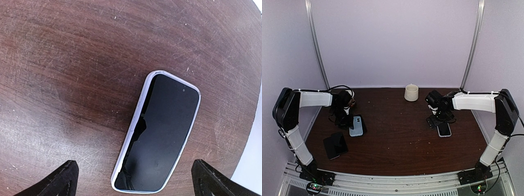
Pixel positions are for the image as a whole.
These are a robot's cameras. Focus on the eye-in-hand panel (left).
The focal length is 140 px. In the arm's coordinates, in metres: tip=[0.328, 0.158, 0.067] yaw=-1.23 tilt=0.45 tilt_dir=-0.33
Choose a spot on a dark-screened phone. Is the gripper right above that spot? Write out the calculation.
Dark-screened phone: at (159, 135)
Where the gripper would land: (121, 145)
Error right in the picture ≈ 0.042 m
Error up in the picture ≈ 0.008 m
Picture right, in the arm's axes = (cos(yaw), sin(yaw)) = (cos(-1.23), sin(-1.23)) = (0.334, -0.942)
Picture up, in the arm's axes = (-sin(yaw), cos(yaw)) = (0.942, 0.334)
Move = error right × picture right + error up × picture up = 0.042 × (0.334, -0.942) + 0.008 × (0.942, 0.334) = (0.022, -0.037) m
Goal = tip + move = (0.328, 0.158) + (0.022, -0.037) = (0.350, 0.121) m
Length of the move = √(0.022² + (-0.037)²) = 0.043 m
Lined up (within 0.02 m)? 0.043 ≥ 0.02, so no
